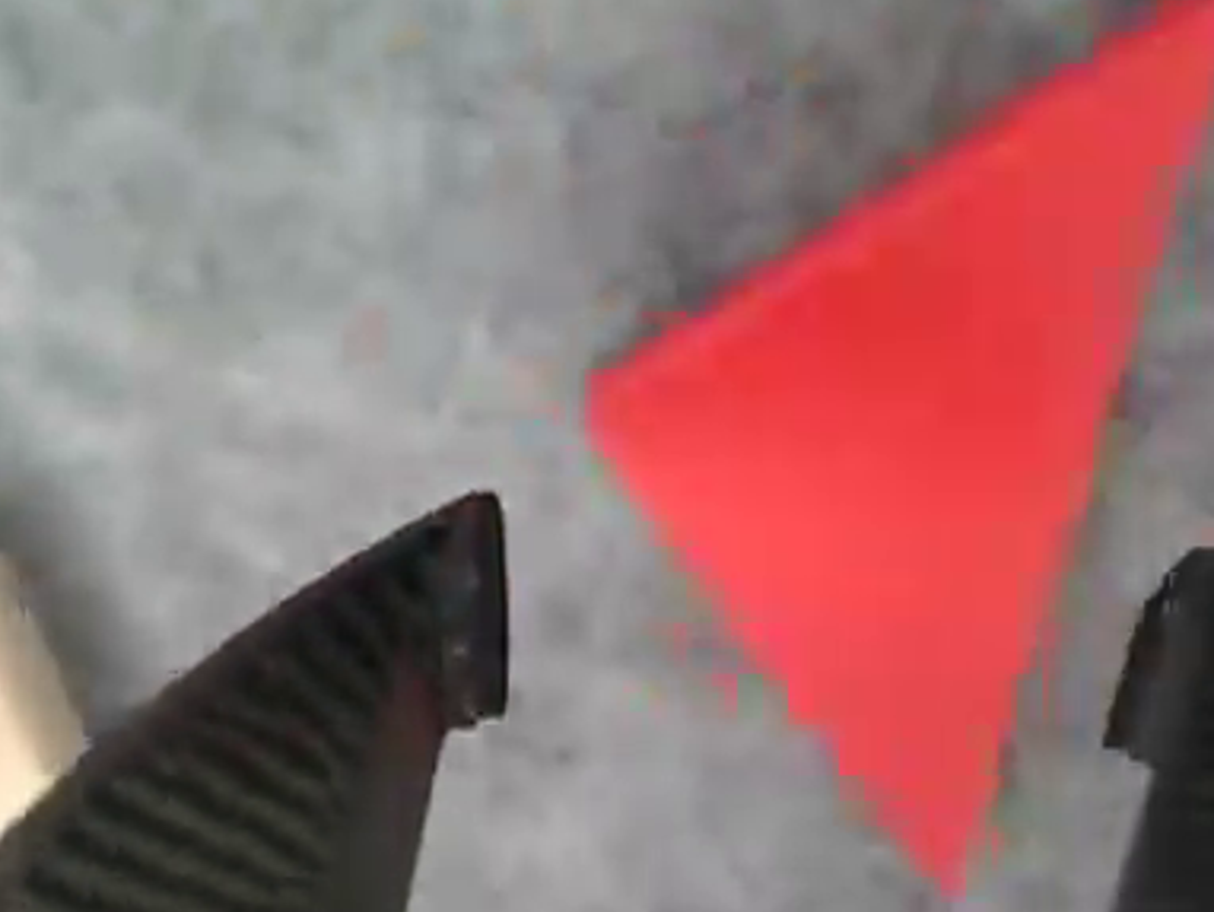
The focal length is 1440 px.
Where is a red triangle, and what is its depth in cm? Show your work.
Location: (920, 382)
Edges: (696, 314), (1096, 442)
Apparent size = √((1096 - 696)² + (442 - 314)²) = 420 px
Real size ≈ 3.9 cm
Depth = focal length × real size / apparent size = 1440 × 3.9 / 420 = 13.4 cm
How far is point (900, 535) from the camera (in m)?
0.139
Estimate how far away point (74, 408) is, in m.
0.144
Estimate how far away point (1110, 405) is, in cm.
14.4
